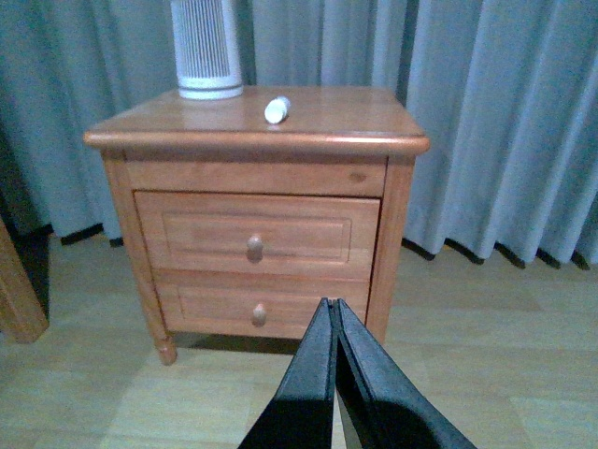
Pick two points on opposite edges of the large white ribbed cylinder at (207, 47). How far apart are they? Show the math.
Actual span ≈ 11.9 cm
Edges: (174, 51), (238, 45)
Apparent span = √((238 − 174)² + (51 − 45)²) = 64 px
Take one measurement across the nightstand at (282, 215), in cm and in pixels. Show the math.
Actual span ≈ 44.4 cm
Edges: (122, 232), (406, 202)
Apparent span = √((406 − 122)² + (232 − 202)²) = 286 px
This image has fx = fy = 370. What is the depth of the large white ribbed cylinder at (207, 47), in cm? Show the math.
Distance from the camera = focal length × actual span / apparent span = 370 × 11.9 / 64 = 68.8 cm
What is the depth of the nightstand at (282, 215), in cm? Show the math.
Distance from the camera = focal length × actual span / apparent span = 370 × 44.4 / 286 = 57.4 cm
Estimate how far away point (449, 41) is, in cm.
81.9
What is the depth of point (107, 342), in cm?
81.8
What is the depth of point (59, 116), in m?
1.015
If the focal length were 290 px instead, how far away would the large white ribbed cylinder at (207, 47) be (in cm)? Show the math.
Distance from the camera = focal length × actual span / apparent span = 290 × 11.9 / 64 = 53.9 cm
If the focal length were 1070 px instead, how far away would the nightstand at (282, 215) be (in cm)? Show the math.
Distance from the camera = focal length × actual span / apparent span = 1070 × 44.4 / 286 = 166.1 cm
